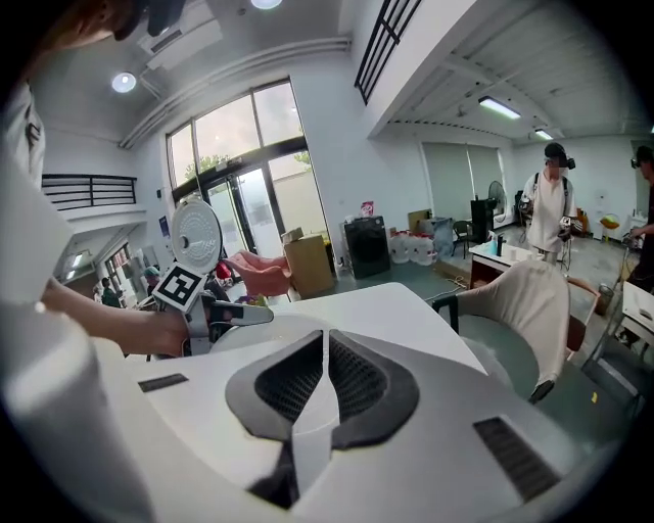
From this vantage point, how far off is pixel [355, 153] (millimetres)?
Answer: 2618
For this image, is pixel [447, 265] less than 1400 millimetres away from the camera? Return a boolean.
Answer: False
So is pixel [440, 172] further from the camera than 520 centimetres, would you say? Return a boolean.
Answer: False
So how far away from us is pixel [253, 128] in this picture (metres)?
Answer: 2.629
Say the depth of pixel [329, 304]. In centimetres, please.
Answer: 53.7
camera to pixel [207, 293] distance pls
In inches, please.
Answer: 7.8
